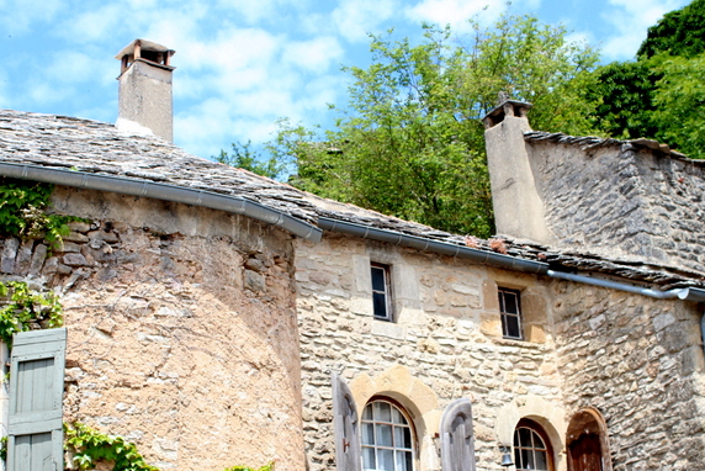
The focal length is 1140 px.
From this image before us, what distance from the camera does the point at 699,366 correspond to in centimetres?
1221

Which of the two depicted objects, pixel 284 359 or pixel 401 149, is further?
pixel 401 149

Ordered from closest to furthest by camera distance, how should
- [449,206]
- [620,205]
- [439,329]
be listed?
[439,329], [620,205], [449,206]

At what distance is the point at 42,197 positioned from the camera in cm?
960

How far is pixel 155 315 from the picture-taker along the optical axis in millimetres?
9674

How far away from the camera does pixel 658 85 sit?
26723mm

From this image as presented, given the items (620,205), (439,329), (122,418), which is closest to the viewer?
(122,418)

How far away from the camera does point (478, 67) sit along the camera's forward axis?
2312 cm

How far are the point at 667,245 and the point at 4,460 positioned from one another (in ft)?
31.2

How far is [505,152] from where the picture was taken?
16871 millimetres

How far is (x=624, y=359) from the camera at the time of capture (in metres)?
13.0

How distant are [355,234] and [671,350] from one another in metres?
3.67

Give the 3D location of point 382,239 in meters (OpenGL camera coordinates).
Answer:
(0.34, -0.05, -12.86)

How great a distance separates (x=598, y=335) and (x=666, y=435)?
154 cm

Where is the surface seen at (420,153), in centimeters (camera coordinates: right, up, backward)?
(132, 159, -2217)

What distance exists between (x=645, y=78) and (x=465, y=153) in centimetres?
783

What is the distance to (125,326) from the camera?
9.50m

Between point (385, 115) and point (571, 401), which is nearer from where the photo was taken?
point (571, 401)

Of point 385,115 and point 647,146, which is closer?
point 647,146

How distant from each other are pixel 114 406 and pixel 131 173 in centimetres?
211

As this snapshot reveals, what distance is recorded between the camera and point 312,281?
1216 centimetres

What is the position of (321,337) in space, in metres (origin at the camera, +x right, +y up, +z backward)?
(-0.33, -1.07, -11.98)

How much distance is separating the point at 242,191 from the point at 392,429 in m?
3.36
